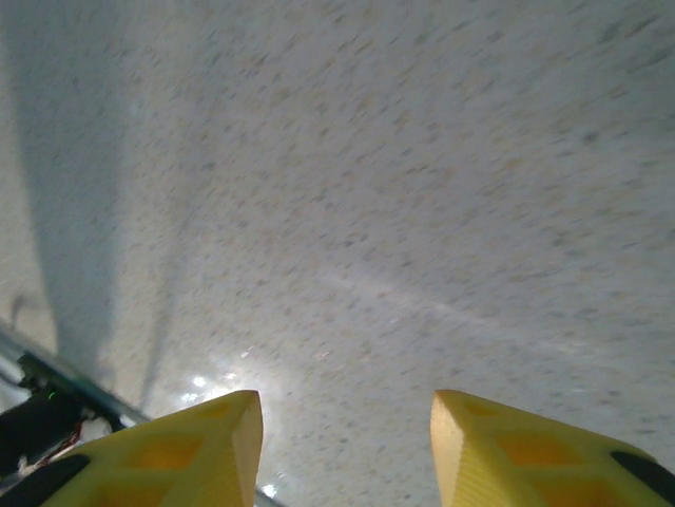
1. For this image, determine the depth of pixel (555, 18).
Its depth is about 0.134 meters.
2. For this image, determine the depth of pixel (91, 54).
Its depth is about 0.266 meters.
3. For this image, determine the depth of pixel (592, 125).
Its depth is about 0.138 meters.
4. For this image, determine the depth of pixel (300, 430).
Its depth is about 0.275 meters.
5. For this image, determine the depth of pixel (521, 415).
Its depth is about 0.076 meters.
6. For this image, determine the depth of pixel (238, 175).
Its depth is about 0.230 meters.
